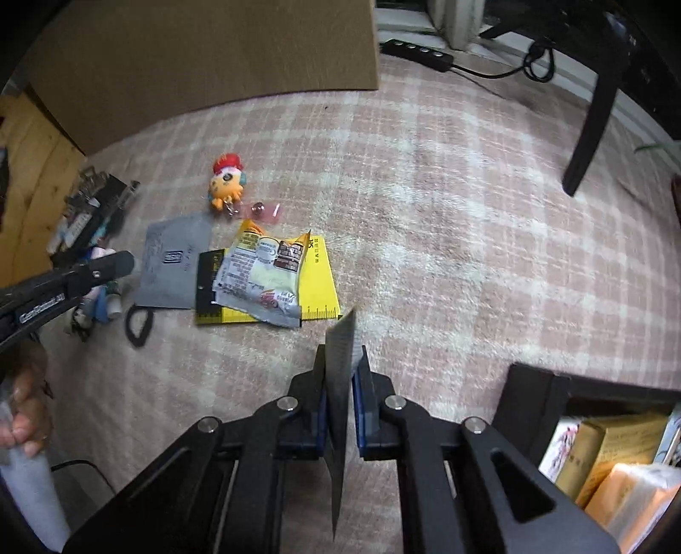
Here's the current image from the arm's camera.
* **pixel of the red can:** no red can in this image
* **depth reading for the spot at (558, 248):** 134 millimetres
